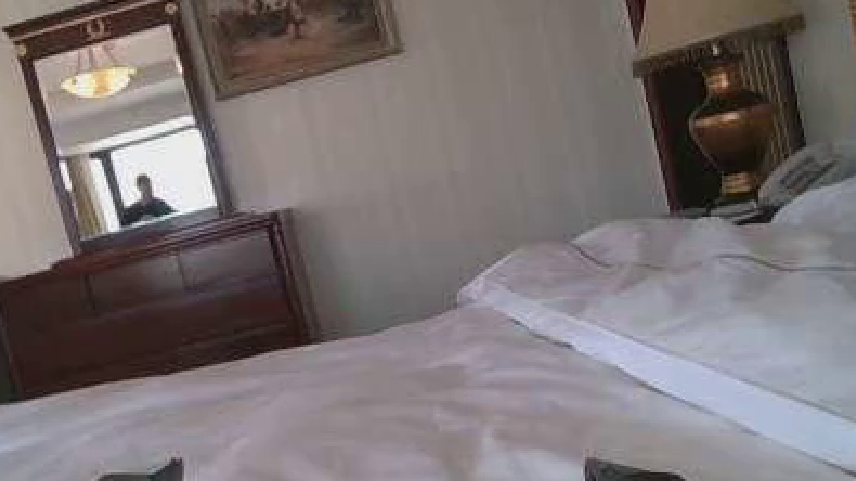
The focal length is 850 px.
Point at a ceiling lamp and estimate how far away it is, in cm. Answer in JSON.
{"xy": [98, 79], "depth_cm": 348.8}
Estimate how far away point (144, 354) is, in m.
3.159
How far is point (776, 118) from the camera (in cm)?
239.6
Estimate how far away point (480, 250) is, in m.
3.567
